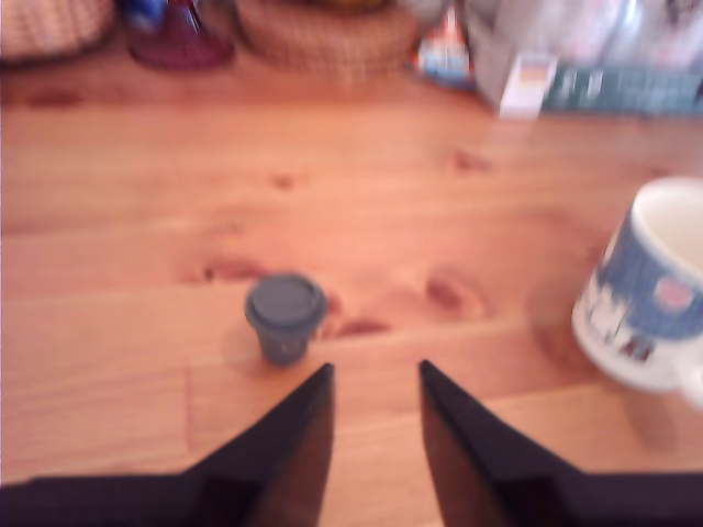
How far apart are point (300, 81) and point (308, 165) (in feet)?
0.434

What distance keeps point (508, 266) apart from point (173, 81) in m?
0.322

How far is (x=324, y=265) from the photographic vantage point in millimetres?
302

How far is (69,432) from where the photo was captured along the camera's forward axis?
214 mm

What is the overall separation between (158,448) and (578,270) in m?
0.267

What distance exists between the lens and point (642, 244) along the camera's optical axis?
22.4cm

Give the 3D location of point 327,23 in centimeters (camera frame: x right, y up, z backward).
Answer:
(-2.7, 23.3, -48.7)

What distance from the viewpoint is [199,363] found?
0.245 m

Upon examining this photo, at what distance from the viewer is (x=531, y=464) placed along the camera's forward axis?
0.080m

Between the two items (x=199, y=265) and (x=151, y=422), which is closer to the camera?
(x=151, y=422)

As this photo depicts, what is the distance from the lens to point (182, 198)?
328 mm

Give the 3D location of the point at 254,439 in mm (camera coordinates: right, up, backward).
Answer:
(-19, -33, -92)

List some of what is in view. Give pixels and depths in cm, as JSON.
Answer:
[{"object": "capsule", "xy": [286, 316], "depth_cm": 21.4}, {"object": "cup", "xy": [648, 288], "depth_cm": 22.7}]

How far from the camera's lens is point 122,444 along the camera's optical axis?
21.4cm

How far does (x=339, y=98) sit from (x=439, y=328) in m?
0.261

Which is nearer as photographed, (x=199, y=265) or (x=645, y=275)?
(x=645, y=275)

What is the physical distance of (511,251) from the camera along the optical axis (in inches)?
13.08

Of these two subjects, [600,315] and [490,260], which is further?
[490,260]
